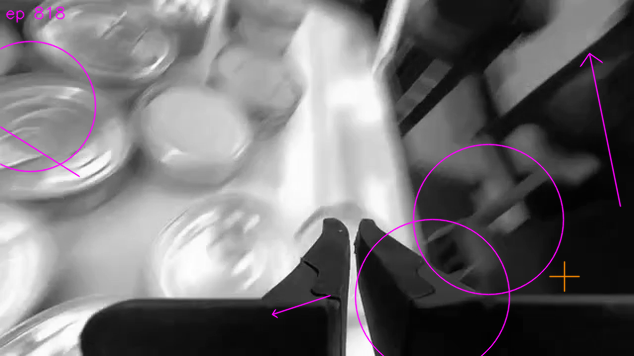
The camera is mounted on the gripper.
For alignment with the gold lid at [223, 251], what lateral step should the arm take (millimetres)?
Left by 66 mm
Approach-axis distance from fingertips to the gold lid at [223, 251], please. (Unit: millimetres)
63 mm
